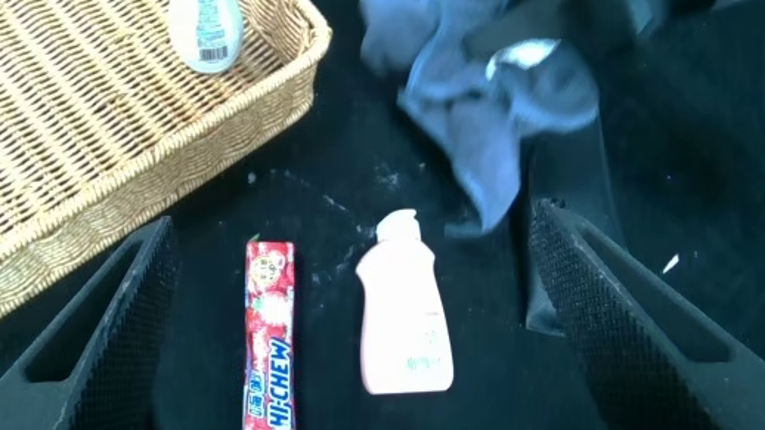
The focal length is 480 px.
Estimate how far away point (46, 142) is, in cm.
31.0
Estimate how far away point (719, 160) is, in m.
0.40
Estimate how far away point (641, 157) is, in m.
0.39
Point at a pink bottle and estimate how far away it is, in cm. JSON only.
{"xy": [405, 334], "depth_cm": 28.2}
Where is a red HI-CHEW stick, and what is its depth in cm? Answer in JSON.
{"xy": [270, 256], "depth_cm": 29.8}
